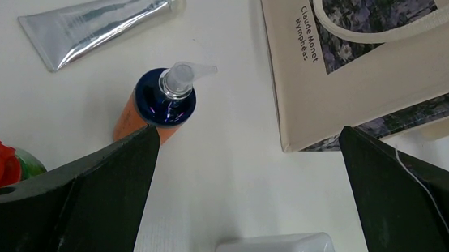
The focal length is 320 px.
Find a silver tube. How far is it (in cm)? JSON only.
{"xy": [63, 34], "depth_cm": 37.6}
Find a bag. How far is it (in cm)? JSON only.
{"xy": [389, 30], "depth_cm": 37.1}
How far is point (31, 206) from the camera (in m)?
0.064
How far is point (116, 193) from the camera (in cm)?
10.3
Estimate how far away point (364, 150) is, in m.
0.121
